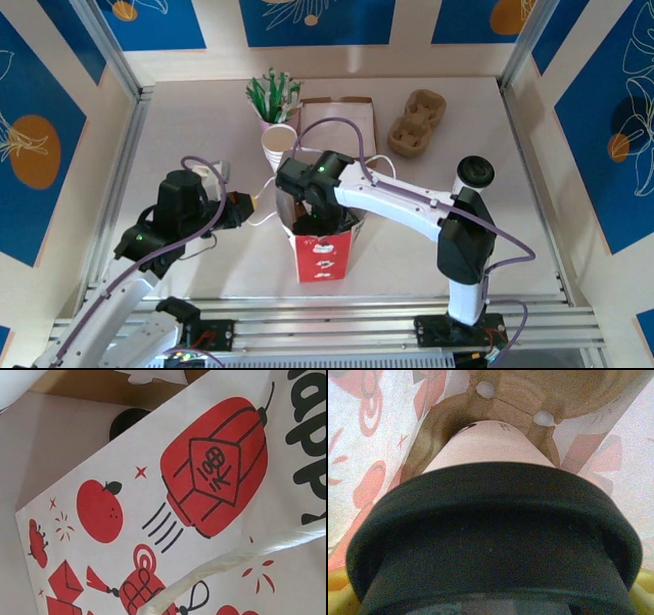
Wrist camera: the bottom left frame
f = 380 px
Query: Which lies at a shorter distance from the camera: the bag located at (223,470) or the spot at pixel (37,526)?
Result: bag located at (223,470)
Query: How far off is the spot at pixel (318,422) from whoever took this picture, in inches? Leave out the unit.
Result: 5.7
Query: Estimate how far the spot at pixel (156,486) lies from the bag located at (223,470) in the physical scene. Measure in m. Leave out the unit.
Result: 0.037
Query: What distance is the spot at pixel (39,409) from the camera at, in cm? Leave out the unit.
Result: 34.2
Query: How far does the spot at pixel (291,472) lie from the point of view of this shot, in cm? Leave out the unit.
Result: 14.8
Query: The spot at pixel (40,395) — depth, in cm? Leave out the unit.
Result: 34.6
